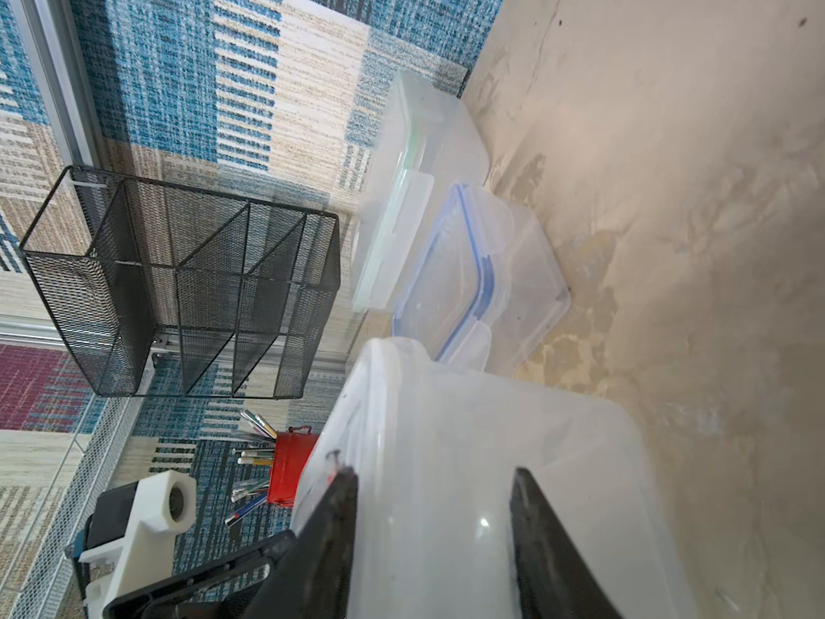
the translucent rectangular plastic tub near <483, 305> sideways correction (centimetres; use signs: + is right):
2.2
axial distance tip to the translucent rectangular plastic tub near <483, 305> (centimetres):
9.3
